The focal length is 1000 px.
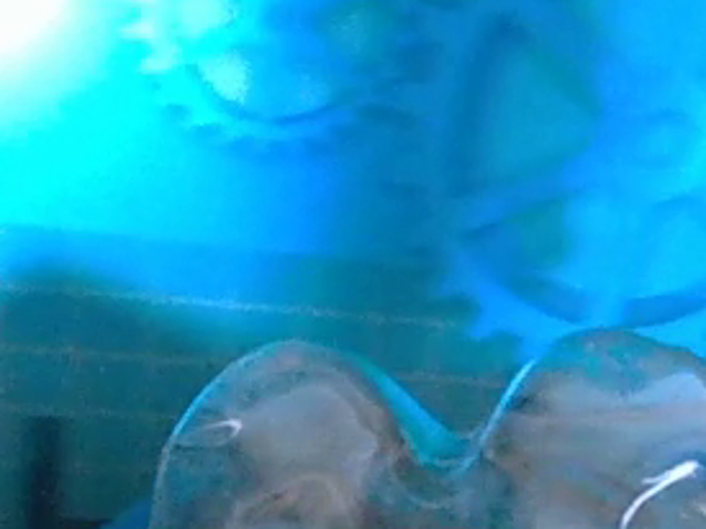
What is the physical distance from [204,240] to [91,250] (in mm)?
53

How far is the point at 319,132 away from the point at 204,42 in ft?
0.216

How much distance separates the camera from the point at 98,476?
0.550 m

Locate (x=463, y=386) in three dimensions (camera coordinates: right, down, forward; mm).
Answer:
(63, 70, 562)

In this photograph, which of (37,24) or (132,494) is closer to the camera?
(37,24)

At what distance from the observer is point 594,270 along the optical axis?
543 millimetres

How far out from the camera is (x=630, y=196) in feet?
1.727

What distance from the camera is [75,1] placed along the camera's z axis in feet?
1.461

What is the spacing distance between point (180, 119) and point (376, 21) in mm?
99

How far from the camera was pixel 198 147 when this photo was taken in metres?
0.480

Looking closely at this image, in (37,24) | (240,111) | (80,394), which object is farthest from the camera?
(80,394)

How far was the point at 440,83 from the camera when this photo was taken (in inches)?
19.10

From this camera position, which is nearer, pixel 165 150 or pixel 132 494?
pixel 165 150

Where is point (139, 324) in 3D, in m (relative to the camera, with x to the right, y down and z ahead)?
(-0.107, 0.031, 0.515)

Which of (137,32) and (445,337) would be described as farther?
(445,337)

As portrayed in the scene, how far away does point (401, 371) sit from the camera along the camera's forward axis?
55.2 cm

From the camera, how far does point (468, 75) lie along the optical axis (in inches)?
19.11

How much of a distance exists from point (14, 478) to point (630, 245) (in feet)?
1.166

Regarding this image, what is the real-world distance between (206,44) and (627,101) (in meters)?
0.206

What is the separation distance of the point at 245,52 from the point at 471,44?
105mm

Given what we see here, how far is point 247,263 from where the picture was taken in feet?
1.671

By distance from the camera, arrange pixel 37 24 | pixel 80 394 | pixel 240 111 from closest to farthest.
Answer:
1. pixel 37 24
2. pixel 240 111
3. pixel 80 394

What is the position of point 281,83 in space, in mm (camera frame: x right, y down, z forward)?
(-32, -82, 474)
